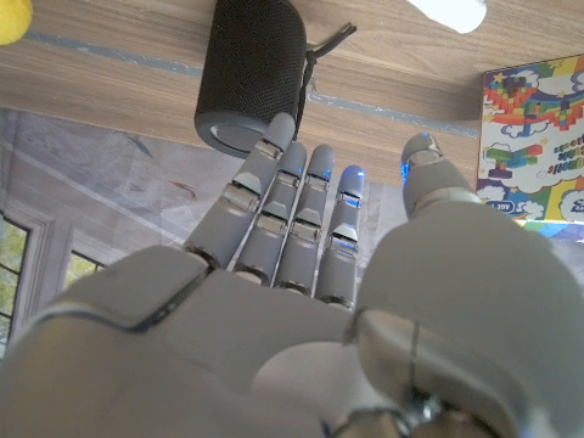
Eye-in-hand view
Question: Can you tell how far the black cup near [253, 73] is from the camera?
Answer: 0.196 meters.

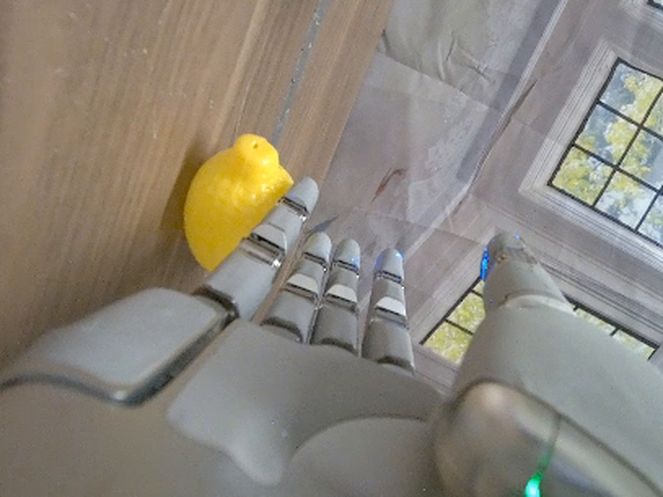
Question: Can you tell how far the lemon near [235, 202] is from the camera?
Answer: 0.173 meters.

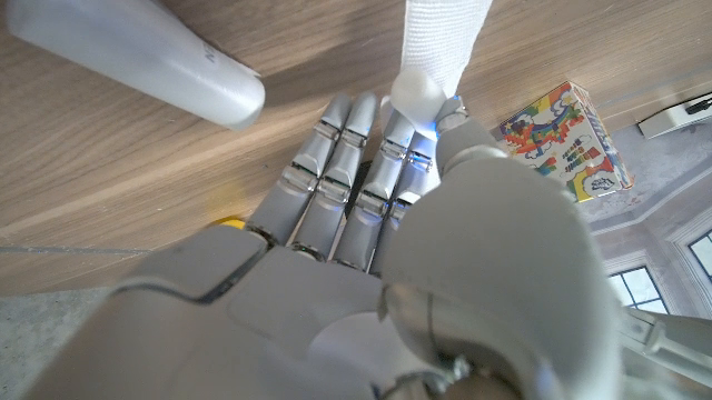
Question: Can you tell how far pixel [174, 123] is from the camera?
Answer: 0.164 meters.

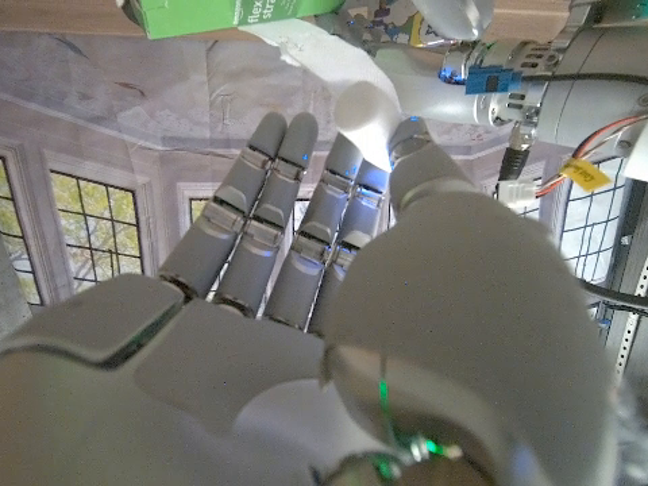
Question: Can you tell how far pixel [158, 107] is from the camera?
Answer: 0.577 meters.

